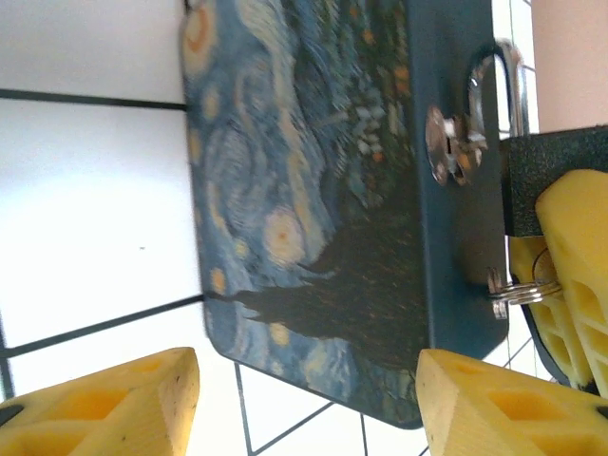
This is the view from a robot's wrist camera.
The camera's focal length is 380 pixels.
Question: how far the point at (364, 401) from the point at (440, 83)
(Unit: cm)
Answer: 11.2 cm

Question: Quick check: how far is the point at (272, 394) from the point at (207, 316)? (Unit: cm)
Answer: 6.9 cm

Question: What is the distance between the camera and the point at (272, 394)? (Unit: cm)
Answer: 22.8 cm

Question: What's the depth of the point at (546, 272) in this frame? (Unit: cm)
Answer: 11.3 cm

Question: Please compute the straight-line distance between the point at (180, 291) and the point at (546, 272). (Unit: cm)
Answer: 15.8 cm

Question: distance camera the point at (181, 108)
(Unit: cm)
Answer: 19.3 cm

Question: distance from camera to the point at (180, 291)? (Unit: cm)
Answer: 19.1 cm

